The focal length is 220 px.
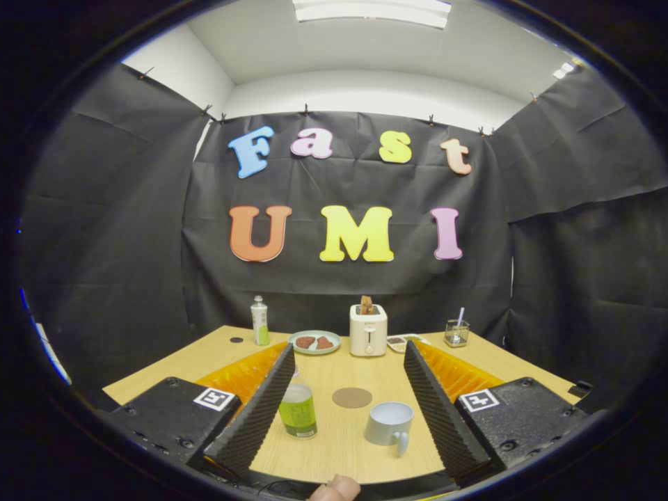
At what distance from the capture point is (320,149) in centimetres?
106.0

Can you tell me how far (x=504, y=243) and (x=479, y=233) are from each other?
18.2 cm

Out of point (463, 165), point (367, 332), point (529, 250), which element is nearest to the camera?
point (367, 332)

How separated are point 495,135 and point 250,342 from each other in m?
1.915

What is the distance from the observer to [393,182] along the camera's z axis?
3.440 feet

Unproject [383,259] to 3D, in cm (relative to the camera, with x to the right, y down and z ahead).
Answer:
(22.6, 4.9, 100.4)

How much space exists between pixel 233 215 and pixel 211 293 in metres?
0.454

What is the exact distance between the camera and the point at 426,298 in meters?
0.984

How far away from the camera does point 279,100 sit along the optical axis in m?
1.109

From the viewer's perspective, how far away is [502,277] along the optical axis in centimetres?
97.2

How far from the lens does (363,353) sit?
651 millimetres

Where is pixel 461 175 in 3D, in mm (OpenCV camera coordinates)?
(717, -504, 1061)

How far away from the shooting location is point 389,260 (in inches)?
39.51

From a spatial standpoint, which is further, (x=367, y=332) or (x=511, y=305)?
(x=511, y=305)

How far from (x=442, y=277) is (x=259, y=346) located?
88.4cm

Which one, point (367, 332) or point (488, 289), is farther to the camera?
point (488, 289)

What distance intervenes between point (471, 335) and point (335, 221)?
847mm

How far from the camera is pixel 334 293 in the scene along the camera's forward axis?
0.981m

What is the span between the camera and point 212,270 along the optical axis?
95.4 cm

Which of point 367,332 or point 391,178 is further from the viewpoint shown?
point 391,178

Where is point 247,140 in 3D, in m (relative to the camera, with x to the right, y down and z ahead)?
(-0.506, -0.709, 1.057)

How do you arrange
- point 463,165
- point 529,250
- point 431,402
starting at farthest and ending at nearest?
point 463,165 → point 529,250 → point 431,402

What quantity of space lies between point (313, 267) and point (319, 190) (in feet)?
1.380
